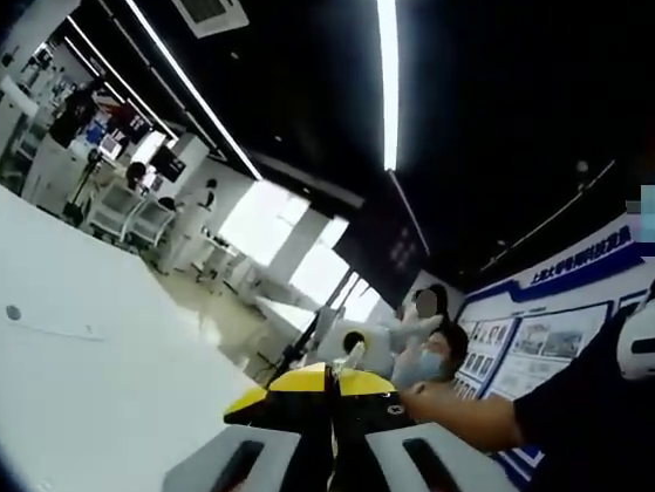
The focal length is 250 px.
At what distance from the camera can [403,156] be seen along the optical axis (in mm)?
2647

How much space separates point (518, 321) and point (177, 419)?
2669 mm

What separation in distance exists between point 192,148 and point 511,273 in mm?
7105

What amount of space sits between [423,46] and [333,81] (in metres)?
1.17

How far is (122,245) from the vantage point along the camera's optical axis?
2.20 m

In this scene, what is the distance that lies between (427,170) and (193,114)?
16.821 ft

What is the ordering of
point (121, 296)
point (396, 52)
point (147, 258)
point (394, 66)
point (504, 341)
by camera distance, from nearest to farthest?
point (121, 296) → point (396, 52) → point (394, 66) → point (504, 341) → point (147, 258)

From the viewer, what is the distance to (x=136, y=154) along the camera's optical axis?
15.731ft

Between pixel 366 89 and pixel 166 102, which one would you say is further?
pixel 166 102

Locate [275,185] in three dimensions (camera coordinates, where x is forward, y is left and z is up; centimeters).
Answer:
(581.5, 125.2, 146.4)

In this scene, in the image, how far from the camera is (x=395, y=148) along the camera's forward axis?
2.10 meters

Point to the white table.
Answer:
(93, 355)

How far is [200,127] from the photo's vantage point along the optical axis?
16.149 ft

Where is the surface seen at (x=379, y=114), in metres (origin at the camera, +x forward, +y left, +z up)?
(2.376, -0.552, 1.428)

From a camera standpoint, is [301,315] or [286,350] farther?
[301,315]

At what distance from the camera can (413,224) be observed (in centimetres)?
100.2

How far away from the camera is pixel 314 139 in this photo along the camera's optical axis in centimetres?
345.0

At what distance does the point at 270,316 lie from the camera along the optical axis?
6.893 feet
